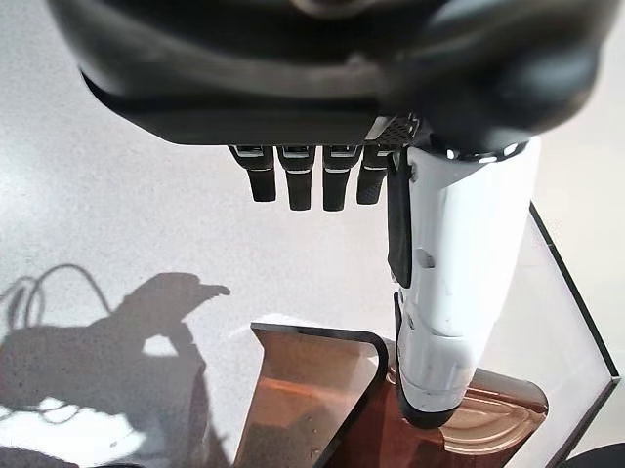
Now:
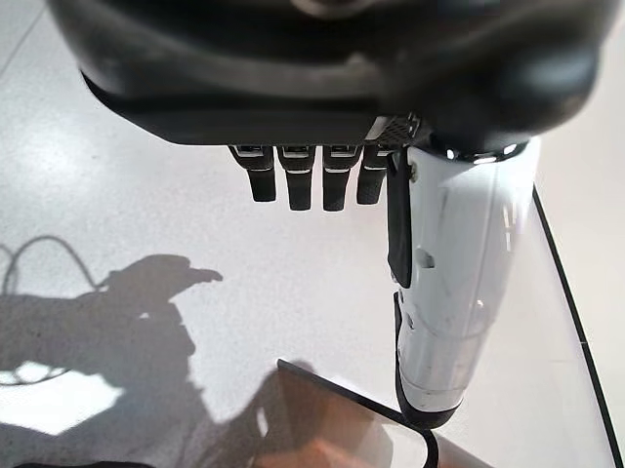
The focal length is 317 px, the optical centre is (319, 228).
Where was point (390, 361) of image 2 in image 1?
[366, 300]
